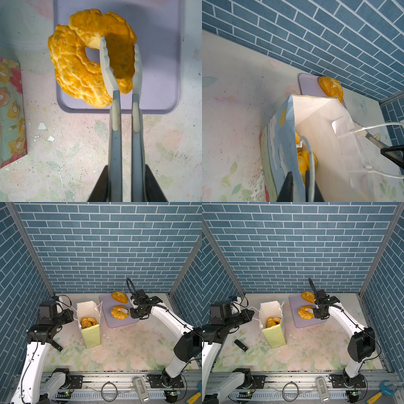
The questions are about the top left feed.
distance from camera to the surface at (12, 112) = 11.5 inches
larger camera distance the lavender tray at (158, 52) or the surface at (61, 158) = The surface at (61, 158)
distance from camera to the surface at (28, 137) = 12.7 inches
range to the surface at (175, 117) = 8.8 inches
